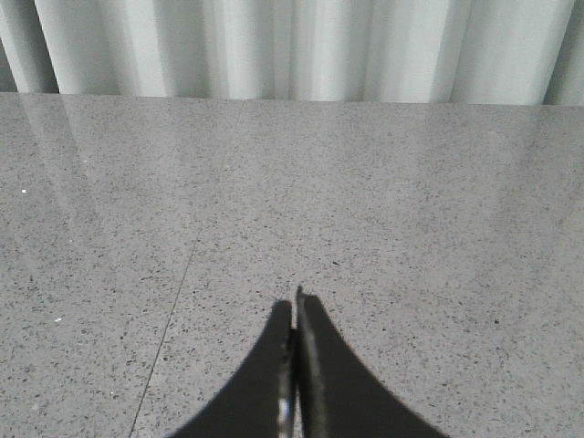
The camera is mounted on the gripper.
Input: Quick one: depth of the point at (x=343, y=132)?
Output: 58.2 cm
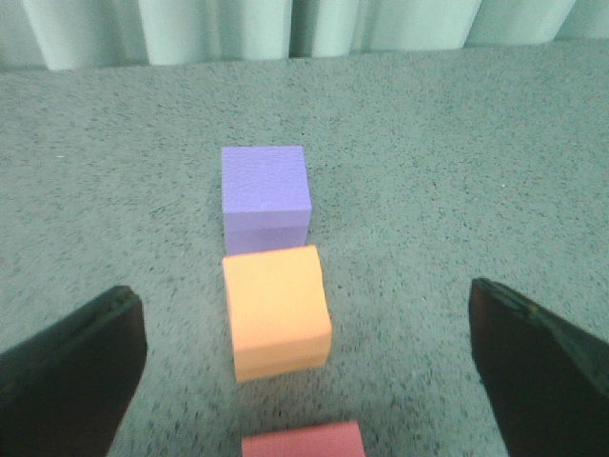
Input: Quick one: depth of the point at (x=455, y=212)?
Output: 40.1 cm
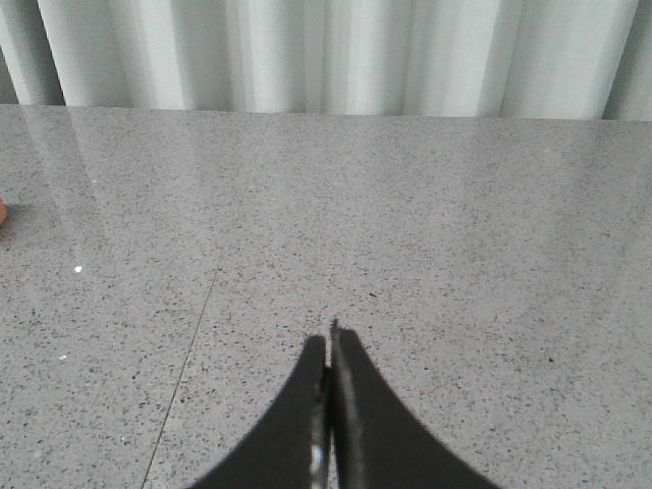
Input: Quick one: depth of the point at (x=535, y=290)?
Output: 38.5 cm
